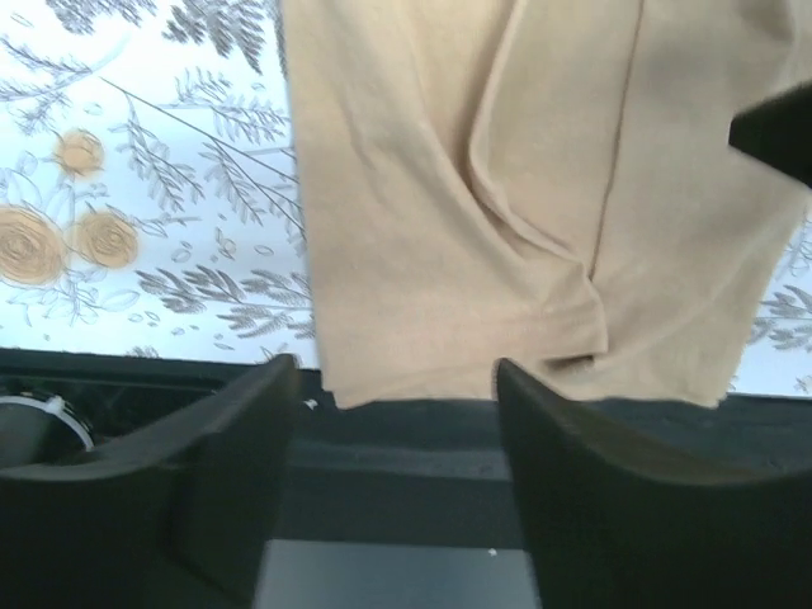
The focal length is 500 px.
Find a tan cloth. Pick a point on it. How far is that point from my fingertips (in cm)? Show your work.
Where the fingertips would meet: at (391, 369), depth ≈ 14.9 cm
Tan cloth: at (528, 193), depth ≈ 22.9 cm
Ahead = object depth - fingertip depth = 22.9 - 14.9 = 8.0 cm
Right of the fingertips ≈ 6.2 cm
Down from the fingertips ≈ -7.1 cm
Distance = sqrt(ahead^2 + right^2 + down^2) = sqrt(8.0^2 + 6.2^2 + (-7.1)^2) = 12.4 cm
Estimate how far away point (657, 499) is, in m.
0.057
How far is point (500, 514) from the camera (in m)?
0.304
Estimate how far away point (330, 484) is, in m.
0.292
